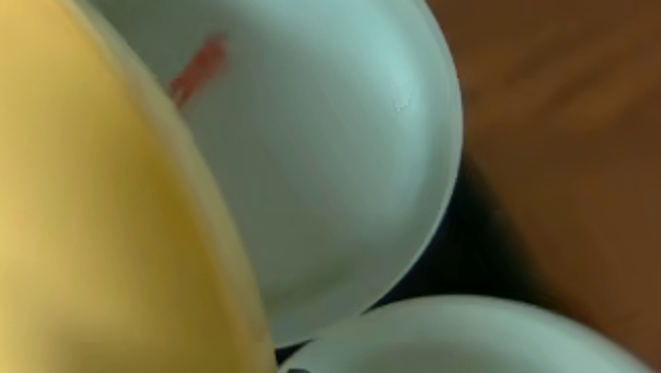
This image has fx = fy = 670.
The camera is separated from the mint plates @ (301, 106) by 294mm.
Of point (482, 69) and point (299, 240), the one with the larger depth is point (482, 69).
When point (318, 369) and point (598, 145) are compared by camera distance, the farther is point (598, 145).
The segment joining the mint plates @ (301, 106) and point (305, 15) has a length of 42mm.
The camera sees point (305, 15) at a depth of 301mm.
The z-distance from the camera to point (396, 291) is 289mm.
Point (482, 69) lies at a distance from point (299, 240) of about 140mm.
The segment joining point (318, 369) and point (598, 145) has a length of 187mm.
